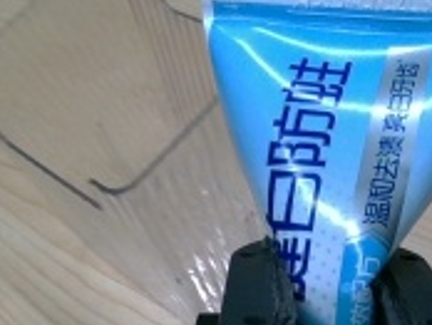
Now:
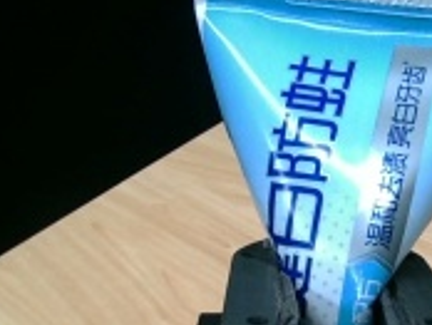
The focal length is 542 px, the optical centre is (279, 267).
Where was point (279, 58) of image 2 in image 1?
moved
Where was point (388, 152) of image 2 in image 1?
moved
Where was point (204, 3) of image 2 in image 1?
moved
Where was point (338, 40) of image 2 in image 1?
moved
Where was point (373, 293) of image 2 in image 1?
moved
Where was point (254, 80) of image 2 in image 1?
moved
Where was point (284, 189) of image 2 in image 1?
moved
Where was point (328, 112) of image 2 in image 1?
moved
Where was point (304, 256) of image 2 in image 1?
moved
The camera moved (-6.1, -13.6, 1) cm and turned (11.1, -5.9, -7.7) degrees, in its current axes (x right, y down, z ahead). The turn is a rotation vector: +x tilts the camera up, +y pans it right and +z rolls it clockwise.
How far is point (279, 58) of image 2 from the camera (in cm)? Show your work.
Same point in image 1: it moved, so can't triangulate
Depth ~ 8.4 cm
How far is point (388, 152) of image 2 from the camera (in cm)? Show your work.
Same point in image 1: it moved, so can't triangulate
Depth ~ 8.3 cm
